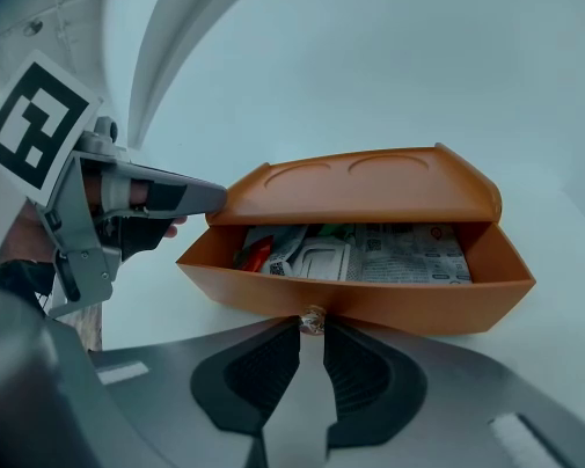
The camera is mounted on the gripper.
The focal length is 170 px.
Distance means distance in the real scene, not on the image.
The Euclidean distance from point 177,246 to point 219,345 measures 0.290 m.
The camera sees point 202,130 at a depth of 0.690 m.
Point 261,145 sits 0.560 m from the camera.
Looking through the camera, point 177,246 is about 0.295 m away.
The extra depth of point 272,195 over point 219,345 is 0.093 m.
Point 358,366 is at a depth of 0.067 m.
Looking through the camera, point 257,349 is about 0.068 m away.
A string stretched from point 272,195 to point 257,349 would measure 0.125 m.
